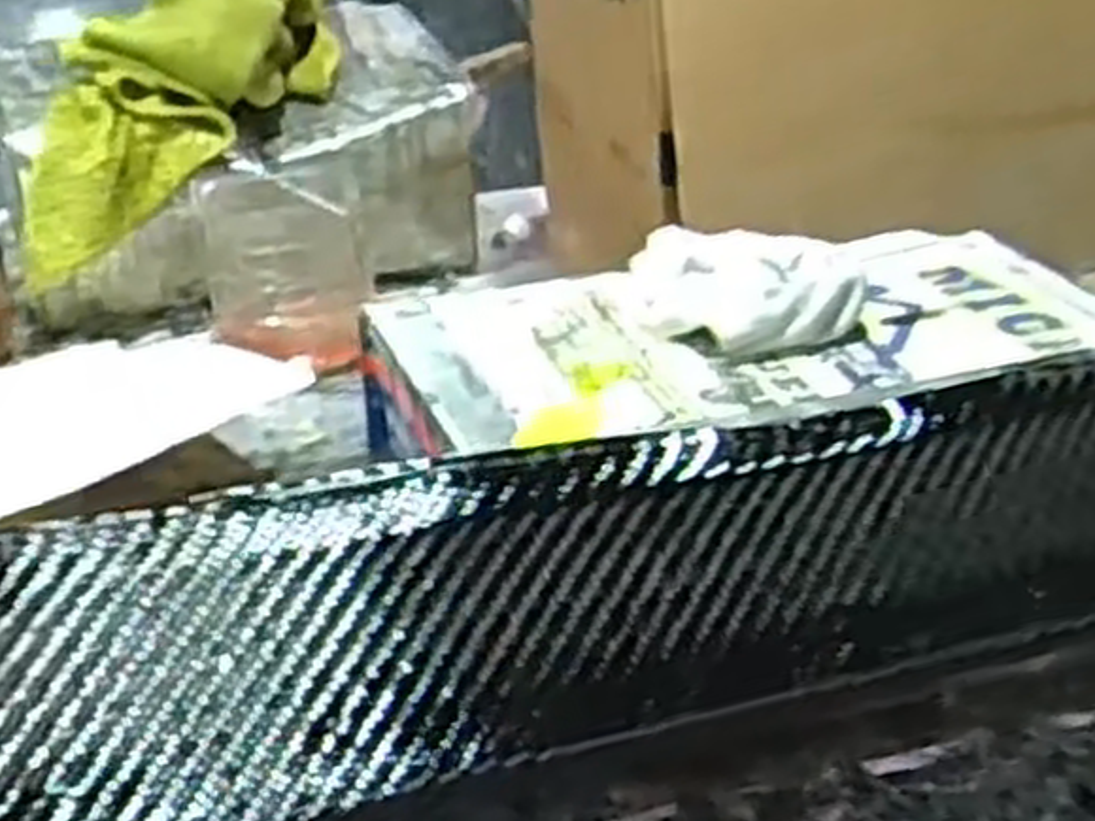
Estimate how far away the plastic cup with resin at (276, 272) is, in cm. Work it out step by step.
Opposite edges: (281, 177), (281, 360)
Real size ≈ 8.8 cm
Apparent size = 360 − 177 = 183 px
Focal length ≈ 1460 px
Depth = focal length × real size ÷ apparent size = 1460 × 8.8 ÷ 183 = 70.2 cm
